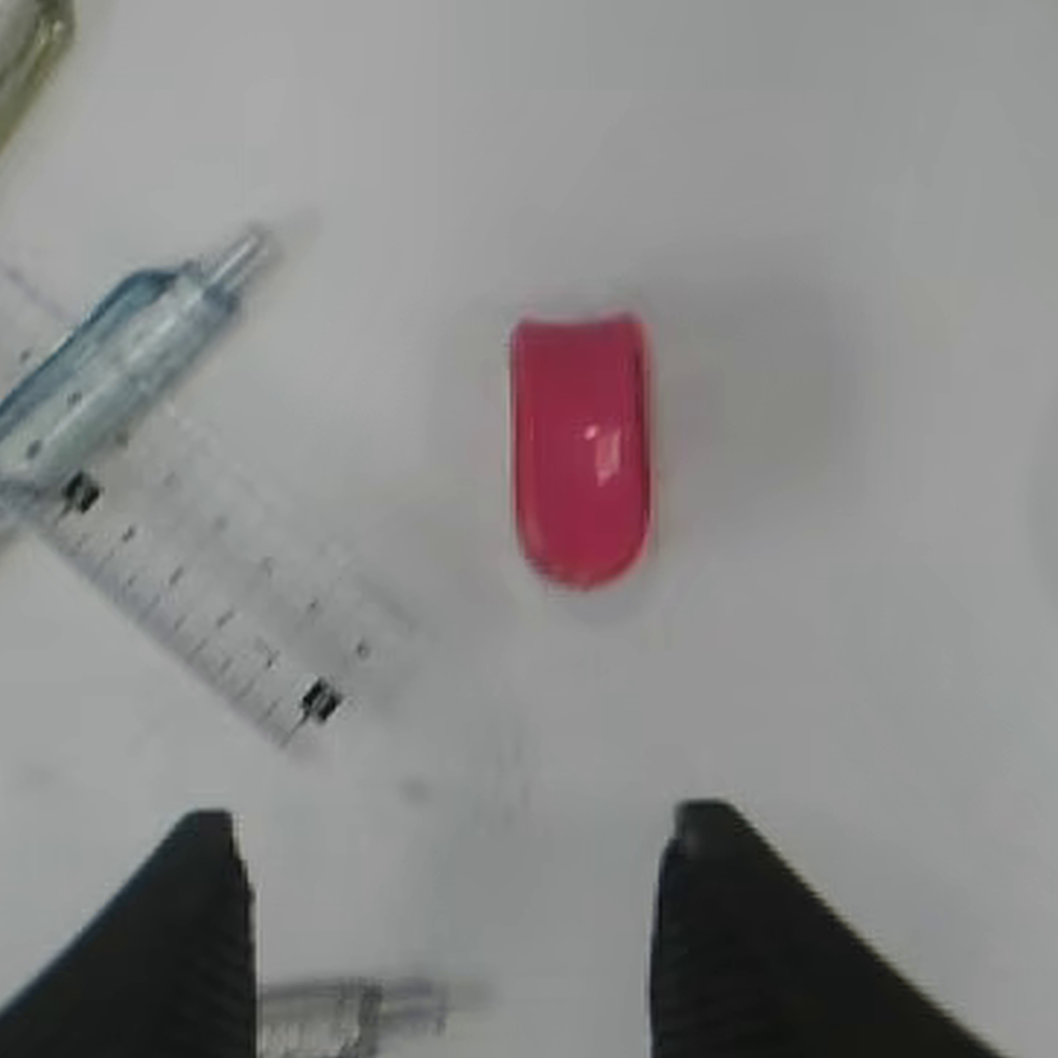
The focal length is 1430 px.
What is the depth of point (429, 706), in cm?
23.7
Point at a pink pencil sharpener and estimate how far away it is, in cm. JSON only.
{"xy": [581, 450], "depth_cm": 19.6}
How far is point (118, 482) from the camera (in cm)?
22.8
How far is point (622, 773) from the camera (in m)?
0.236
